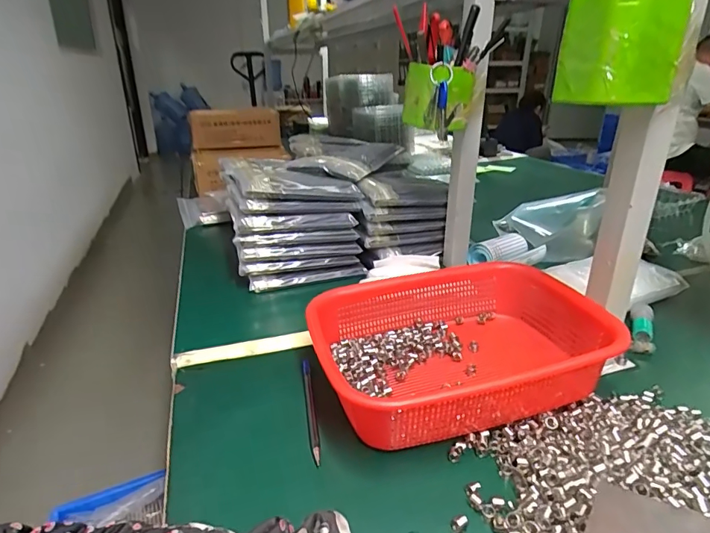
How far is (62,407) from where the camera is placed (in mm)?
1847

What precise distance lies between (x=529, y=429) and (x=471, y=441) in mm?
57

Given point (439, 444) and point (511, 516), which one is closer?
point (511, 516)

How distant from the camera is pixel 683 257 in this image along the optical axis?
2.602 ft

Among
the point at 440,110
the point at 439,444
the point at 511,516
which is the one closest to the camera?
the point at 511,516

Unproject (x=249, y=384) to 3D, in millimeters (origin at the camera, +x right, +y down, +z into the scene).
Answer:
(-112, 125, 476)

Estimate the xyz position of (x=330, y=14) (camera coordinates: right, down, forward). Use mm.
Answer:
(-73, -757, 1351)

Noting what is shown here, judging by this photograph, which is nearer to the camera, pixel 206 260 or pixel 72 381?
pixel 206 260

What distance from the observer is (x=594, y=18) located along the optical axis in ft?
1.120

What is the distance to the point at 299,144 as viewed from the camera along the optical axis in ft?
3.689

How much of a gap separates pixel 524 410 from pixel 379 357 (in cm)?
15.3

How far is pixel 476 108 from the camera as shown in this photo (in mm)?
647

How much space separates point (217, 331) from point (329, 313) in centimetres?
29.7

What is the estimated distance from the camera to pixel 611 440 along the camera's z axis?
36.8 centimetres

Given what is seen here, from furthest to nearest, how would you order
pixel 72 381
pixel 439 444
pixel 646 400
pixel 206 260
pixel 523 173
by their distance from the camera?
pixel 72 381
pixel 523 173
pixel 206 260
pixel 646 400
pixel 439 444

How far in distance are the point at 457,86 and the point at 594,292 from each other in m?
0.323

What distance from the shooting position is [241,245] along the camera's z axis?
0.683 m

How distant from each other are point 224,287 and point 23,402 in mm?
1655

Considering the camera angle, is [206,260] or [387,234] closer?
[387,234]

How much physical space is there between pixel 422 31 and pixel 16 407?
2086 mm

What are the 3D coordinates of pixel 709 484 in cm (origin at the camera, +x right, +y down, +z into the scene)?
(24.3, 14.9, 30.8)

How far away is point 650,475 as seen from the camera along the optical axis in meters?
0.320

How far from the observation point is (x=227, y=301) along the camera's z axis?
72.0 cm
